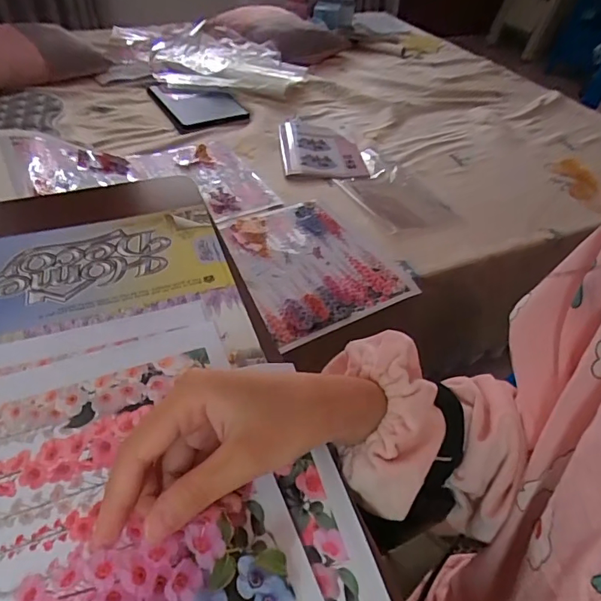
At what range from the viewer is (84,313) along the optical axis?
12.37 inches

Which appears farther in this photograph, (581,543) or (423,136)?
(423,136)

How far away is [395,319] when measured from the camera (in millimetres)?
865

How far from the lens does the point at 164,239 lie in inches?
14.89

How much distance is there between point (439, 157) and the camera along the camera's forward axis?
1293 millimetres

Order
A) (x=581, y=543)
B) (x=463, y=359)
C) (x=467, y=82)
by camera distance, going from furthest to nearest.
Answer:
1. (x=467, y=82)
2. (x=463, y=359)
3. (x=581, y=543)

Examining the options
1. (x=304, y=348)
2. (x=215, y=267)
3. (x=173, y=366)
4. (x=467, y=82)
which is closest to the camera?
(x=173, y=366)

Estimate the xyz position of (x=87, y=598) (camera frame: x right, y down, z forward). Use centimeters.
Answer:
(-7.8, 10.9, 17.1)

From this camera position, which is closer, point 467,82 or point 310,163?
point 310,163

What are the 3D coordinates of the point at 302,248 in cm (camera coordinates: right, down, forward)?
(0.4, -10.6, 93.7)

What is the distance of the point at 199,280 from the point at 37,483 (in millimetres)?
166

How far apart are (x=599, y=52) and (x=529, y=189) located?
137.7 centimetres

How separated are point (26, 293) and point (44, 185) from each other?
63.6cm

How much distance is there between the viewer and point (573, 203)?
116.4cm

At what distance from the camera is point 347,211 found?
3.467ft

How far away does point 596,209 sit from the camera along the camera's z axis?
3.803 ft

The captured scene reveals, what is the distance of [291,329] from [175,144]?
74.6 cm

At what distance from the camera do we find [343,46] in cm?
207.9

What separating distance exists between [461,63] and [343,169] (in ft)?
3.857

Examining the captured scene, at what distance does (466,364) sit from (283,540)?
106.1cm

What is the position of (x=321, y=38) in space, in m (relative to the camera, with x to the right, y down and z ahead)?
(0.093, -1.148, 2.034)

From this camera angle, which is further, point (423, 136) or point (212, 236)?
point (423, 136)

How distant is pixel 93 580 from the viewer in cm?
17.3
